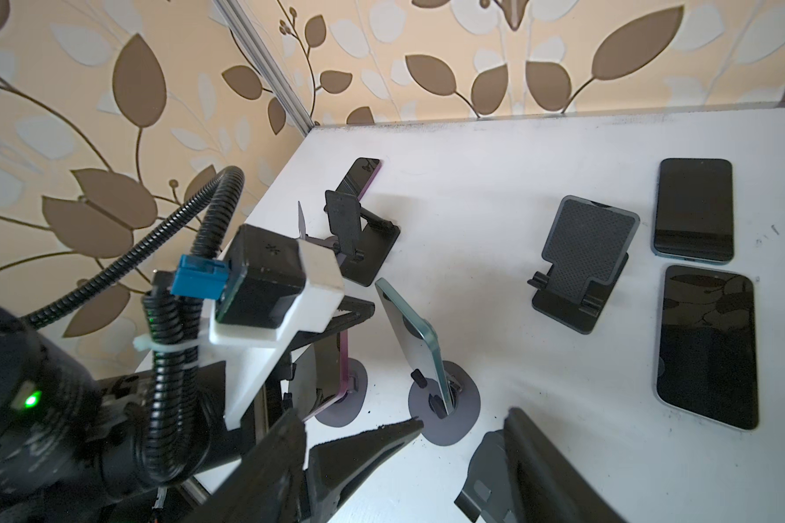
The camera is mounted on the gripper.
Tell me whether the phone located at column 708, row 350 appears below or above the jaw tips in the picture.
above
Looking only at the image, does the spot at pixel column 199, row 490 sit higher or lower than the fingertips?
lower
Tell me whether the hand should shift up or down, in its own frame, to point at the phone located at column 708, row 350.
down
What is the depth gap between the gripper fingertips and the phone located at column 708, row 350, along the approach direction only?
162 mm
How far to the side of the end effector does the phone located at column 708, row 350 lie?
right by 301 mm
